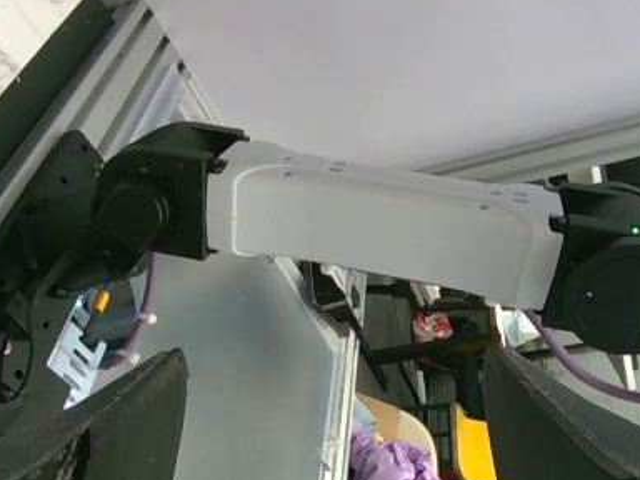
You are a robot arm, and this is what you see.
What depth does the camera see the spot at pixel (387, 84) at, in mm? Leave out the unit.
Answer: 688
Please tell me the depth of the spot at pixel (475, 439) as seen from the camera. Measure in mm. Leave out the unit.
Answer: 3599
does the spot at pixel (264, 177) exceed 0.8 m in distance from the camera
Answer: no
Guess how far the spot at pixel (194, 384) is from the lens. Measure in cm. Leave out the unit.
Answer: 57.7
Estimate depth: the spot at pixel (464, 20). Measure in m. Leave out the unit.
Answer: 0.630
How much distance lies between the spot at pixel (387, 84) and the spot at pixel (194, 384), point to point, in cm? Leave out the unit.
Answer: 36.0
